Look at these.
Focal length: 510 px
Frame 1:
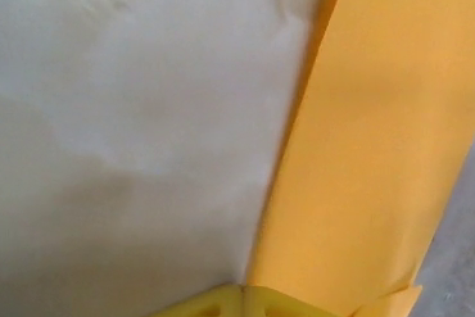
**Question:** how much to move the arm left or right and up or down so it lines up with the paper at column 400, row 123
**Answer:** Right: 3.8 centimetres, up: 1.9 centimetres

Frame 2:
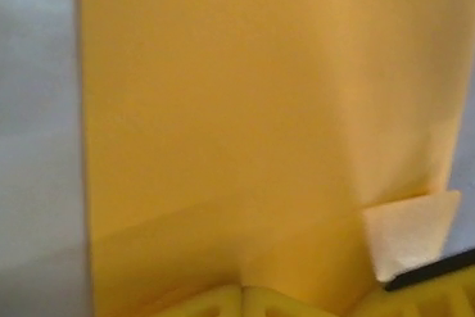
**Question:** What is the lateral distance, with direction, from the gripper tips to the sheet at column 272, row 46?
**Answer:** Right: 0.5 centimetres

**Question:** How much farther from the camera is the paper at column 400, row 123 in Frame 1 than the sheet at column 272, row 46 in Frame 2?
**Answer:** 3.8 centimetres

